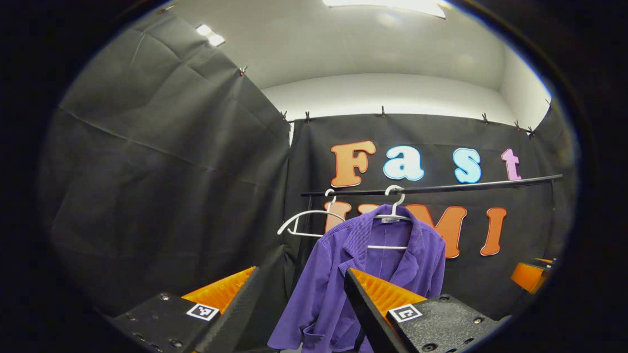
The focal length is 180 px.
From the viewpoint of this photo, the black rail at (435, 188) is 0.38 m away.
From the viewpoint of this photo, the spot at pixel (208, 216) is 0.62 m away.
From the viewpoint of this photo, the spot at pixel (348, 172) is 1.05 m away.
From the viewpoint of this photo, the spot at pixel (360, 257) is 0.39 m away.
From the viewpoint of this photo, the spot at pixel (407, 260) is 0.37 m away.
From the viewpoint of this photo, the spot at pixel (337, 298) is 0.36 m away.
